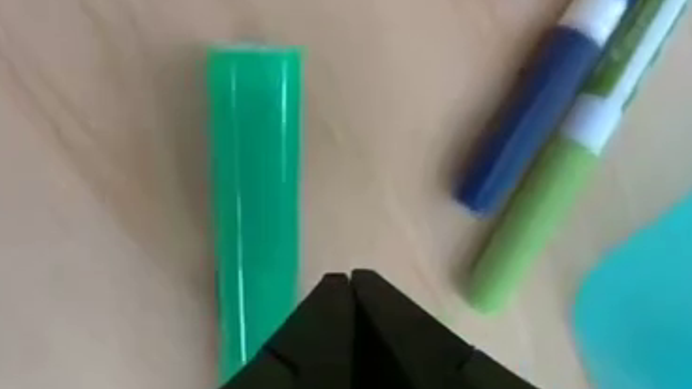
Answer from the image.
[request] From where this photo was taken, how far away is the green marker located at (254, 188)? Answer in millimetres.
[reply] ~119 mm
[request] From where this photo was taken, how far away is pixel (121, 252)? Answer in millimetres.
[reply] ~122 mm
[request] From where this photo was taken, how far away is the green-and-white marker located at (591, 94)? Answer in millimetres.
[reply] ~147 mm
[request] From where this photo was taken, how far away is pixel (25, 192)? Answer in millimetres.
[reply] ~111 mm
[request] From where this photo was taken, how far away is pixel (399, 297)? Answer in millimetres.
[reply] ~93 mm
